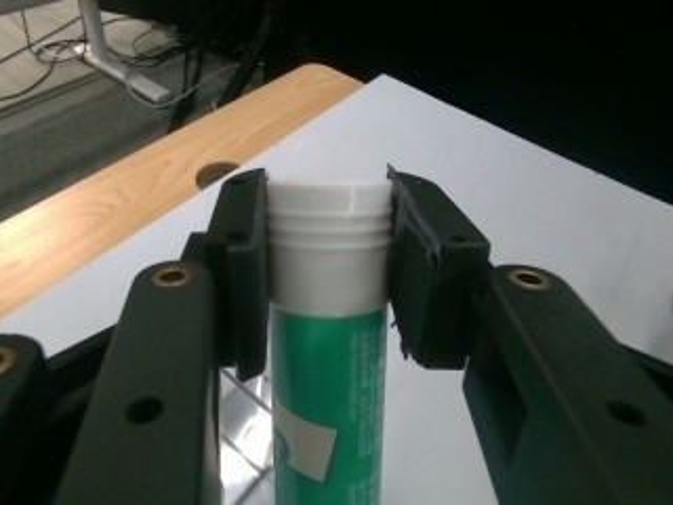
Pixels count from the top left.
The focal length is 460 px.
**Question:** Which of these two is further from the camera: the point at (144, 41), the point at (91, 251)? Answer in a sentence.
**Answer:** Between the point at (144, 41) and the point at (91, 251), the one lying at greater depth is the point at (144, 41).

**Question:** distance from camera to the point at (560, 344), in centimeters? Answer in a sentence.
**Answer:** The estimated depth of the point at (560, 344) from the camera is 6.7 centimetres.

**Question:** What's the distance from my viewpoint to the point at (354, 236), in centimeters? Answer in a sentence.
**Answer:** From where the picture was taken, the point at (354, 236) is about 9.5 centimetres away.

**Question:** Next: the point at (453, 110) or the point at (125, 142), which is closer to the camera? Answer in a sentence.
**Answer:** Between the point at (453, 110) and the point at (125, 142), the one that comes first in depth is the point at (453, 110).

**Question:** How far away from the viewer does the point at (97, 74) sit, in centimeters? Answer in a sentence.
**Answer:** The point at (97, 74) has a depth from the camera of 154.7 centimetres.

